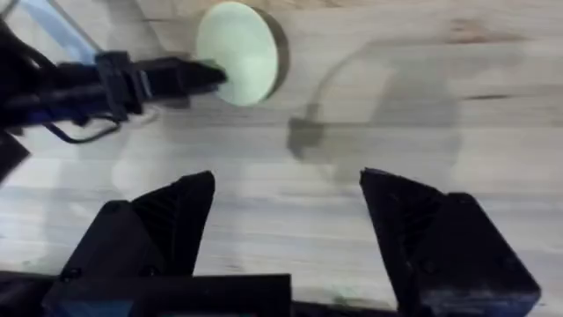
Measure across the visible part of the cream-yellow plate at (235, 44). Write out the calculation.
Real size ≈ 7.6 cm
Opposite edges: (217, 65), (272, 34)
Size in pixels = √((272 - 217)² + (65 - 34)²) = 63 px
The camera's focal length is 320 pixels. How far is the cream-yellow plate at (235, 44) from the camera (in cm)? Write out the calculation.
Distance = focal length × real size / size in pixels = 320 × 7.6 / 63 = 38.6 cm
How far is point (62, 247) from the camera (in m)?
0.511
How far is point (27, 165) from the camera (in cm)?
48.8
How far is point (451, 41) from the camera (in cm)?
35.0
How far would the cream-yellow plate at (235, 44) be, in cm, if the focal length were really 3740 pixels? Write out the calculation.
Distance = focal length × real size / size in pixels = 3740 × 7.6 / 63 = 451.2 cm
